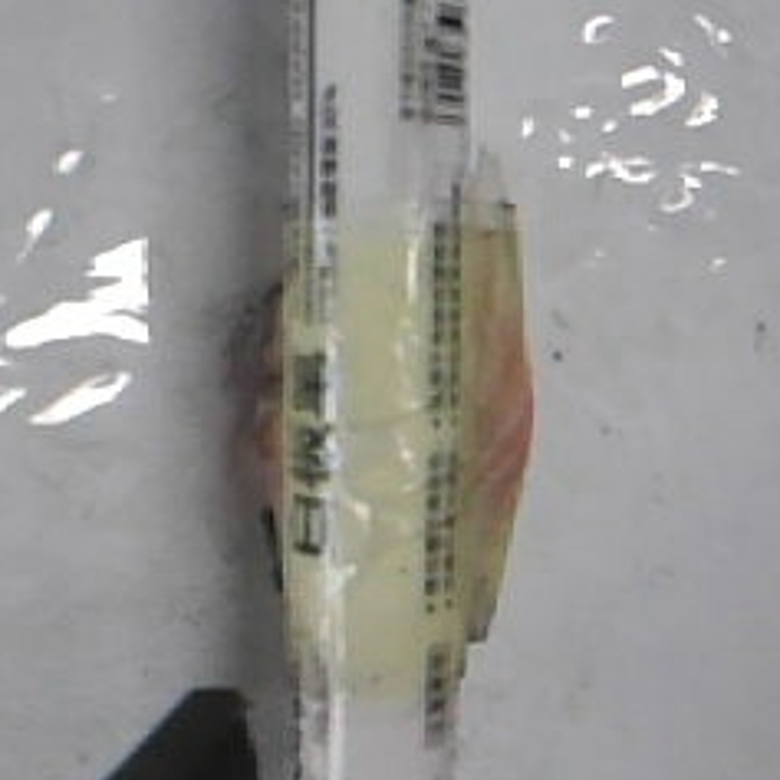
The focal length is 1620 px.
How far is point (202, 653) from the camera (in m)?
0.148
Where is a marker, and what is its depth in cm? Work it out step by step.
Position in the image: (380, 284)
Endpoints: (286, 375), (477, 378)
Apparent size = √((477 − 286)² + (378 − 375)²) = 191 px
Actual size ≈ 1.7 cm
Depth = focal length × actual size ÷ apparent size = 1620 × 1.7 ÷ 191 = 14.4 cm
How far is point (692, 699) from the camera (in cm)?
17.9
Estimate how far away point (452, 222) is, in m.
0.143
